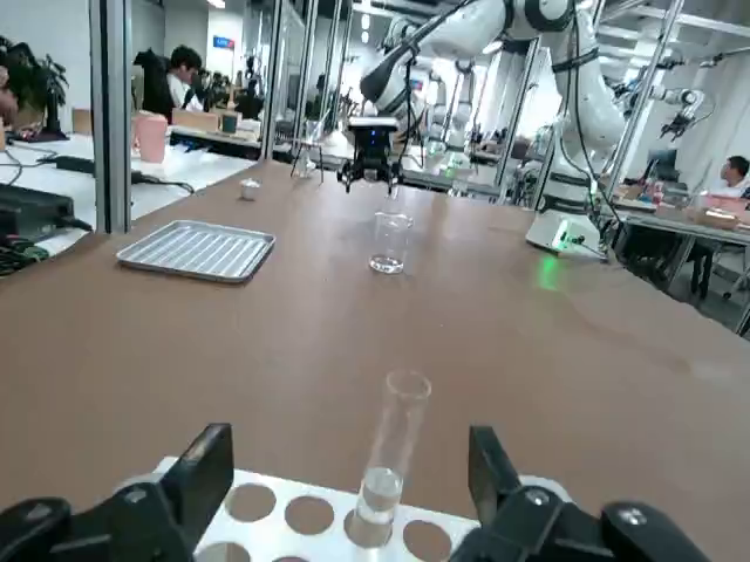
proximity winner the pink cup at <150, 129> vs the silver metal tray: The silver metal tray
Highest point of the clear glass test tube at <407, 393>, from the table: 17.7 centimetres
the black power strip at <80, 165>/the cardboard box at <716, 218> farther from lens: The cardboard box
